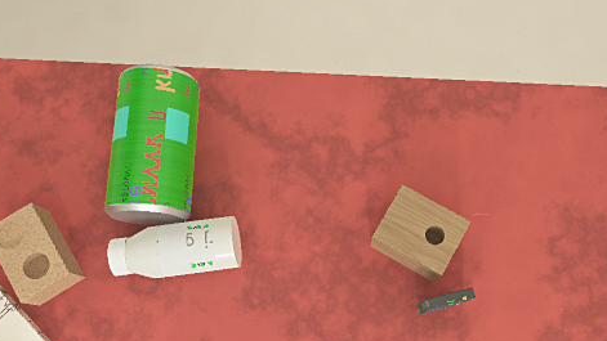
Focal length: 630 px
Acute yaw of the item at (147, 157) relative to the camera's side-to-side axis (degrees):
88
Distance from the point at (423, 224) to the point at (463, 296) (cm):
6
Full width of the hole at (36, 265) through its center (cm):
2
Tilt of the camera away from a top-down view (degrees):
17
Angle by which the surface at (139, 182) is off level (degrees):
4
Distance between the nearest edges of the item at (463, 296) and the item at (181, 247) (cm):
15
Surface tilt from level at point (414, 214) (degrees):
0
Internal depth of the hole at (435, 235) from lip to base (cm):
2
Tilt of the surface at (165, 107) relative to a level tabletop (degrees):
28
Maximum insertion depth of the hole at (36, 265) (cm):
1
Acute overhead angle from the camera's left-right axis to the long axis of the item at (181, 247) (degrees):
7
